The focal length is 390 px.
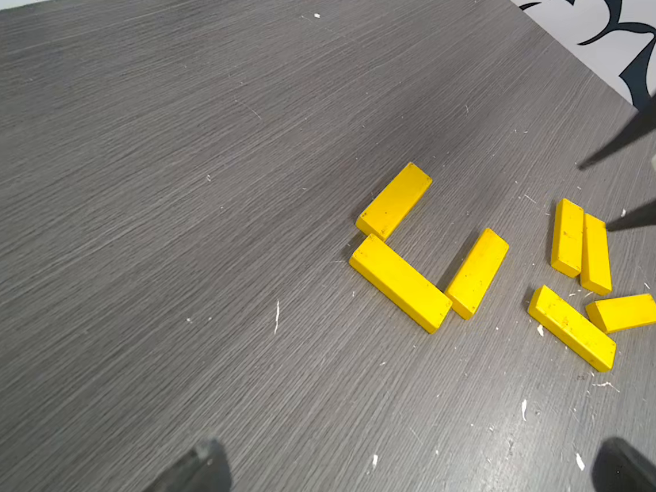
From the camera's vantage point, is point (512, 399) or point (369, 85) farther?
point (369, 85)

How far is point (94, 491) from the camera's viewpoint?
0.23 meters

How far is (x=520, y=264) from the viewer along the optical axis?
14.29 inches

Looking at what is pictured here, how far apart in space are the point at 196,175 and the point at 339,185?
0.388ft

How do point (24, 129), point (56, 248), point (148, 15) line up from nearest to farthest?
point (56, 248)
point (24, 129)
point (148, 15)

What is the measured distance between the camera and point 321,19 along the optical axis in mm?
482

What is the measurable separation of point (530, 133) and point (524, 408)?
0.34m

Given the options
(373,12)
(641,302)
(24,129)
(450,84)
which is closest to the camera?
(24,129)

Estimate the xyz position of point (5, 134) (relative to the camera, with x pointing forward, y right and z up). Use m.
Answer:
(0.324, -0.223, 0.074)

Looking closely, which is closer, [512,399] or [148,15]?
[512,399]

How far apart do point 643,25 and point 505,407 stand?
684 mm

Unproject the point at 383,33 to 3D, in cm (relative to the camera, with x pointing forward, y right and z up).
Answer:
(49.9, 7.6, 26.0)

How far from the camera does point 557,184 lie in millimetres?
434

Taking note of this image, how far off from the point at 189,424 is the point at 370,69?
383 mm

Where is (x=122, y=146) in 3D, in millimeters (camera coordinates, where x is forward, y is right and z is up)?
(339, -155, 73)

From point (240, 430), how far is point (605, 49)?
0.81m

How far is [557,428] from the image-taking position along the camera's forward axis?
11.46 inches

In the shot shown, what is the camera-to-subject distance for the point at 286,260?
317mm

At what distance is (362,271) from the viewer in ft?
1.04

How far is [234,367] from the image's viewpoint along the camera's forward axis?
10.75 inches

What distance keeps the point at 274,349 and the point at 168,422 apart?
0.07 m

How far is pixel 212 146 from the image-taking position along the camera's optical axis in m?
0.35

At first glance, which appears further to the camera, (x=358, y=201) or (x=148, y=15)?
(x=148, y=15)
